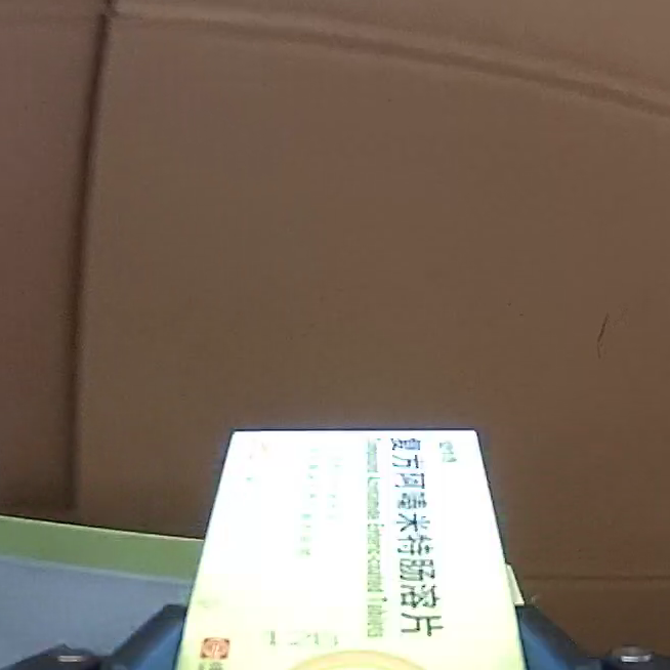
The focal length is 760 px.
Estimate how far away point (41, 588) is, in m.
0.283
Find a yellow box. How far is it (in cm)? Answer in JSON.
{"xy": [374, 604], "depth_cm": 12.3}
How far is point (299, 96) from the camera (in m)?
0.260
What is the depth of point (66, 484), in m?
0.298
